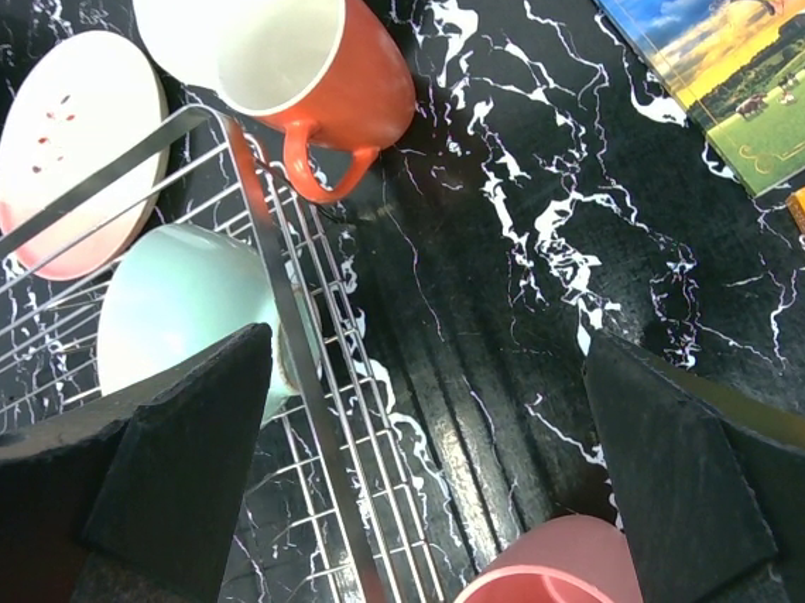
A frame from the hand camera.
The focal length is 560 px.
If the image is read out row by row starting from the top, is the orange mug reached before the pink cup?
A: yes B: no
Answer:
A
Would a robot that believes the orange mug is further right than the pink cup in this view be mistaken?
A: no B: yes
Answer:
B
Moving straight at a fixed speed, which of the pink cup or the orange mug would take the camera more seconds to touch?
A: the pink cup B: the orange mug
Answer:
B
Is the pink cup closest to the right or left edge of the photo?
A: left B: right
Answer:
B
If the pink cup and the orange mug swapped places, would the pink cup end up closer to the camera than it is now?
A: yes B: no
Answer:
B
